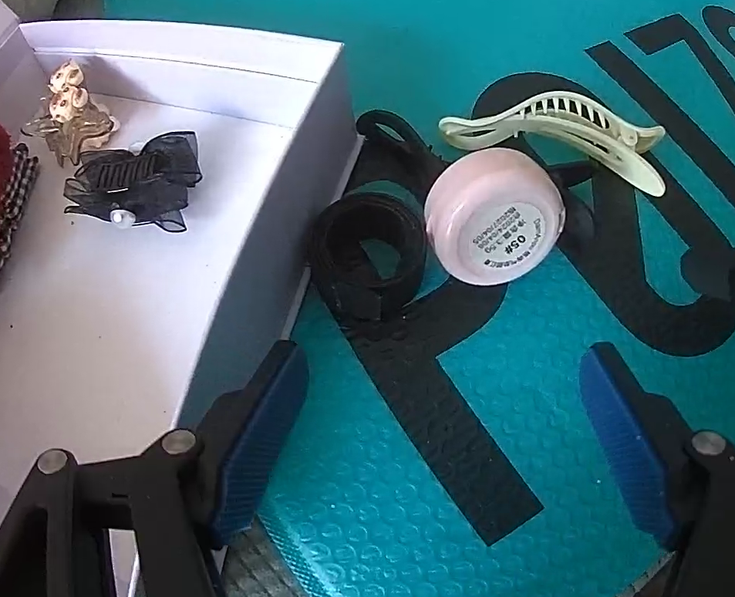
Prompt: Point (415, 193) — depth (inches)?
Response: 8.1 in

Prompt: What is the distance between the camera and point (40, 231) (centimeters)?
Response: 20.5 cm

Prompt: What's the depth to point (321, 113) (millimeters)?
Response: 157 mm

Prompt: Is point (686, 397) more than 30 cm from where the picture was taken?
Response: no

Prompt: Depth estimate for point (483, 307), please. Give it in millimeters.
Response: 184 mm

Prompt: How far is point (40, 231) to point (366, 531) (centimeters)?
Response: 20.8 cm

